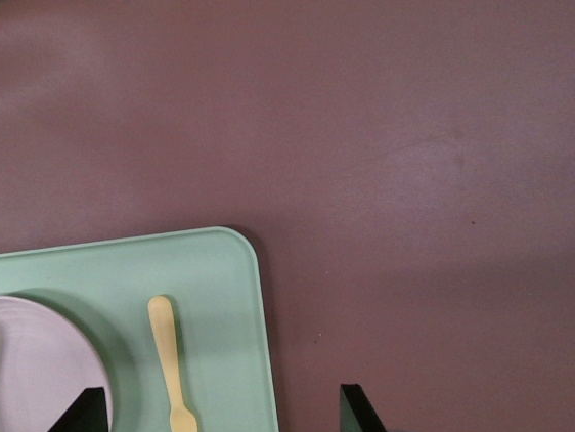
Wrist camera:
[request] What's the sideways correction so the jaws line up with the tray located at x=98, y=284? Round it. Don't use digits.
[reply] left by thirteen centimetres
[request] How far forward along the gripper's axis does the round beige-white plate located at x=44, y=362 sit relative to the gripper's fingertips? Round it. Don't use digits.
[reply] twenty centimetres
[request] How much more forward travel do the fingers need to be level with the fork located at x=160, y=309? Round it. Don't use digits.
[reply] nineteen centimetres
[request] how much to nudge the hand left or right for the round beige-white plate
Round it. Don't use digits.
[reply] left by eighteen centimetres
[request] Is the fork within 4 centimetres of the gripper's line of approach? (yes/no)
[reply] no
[request] Say the depth of the tray. Round it. Don't use digits.
[reply] thirty-six centimetres
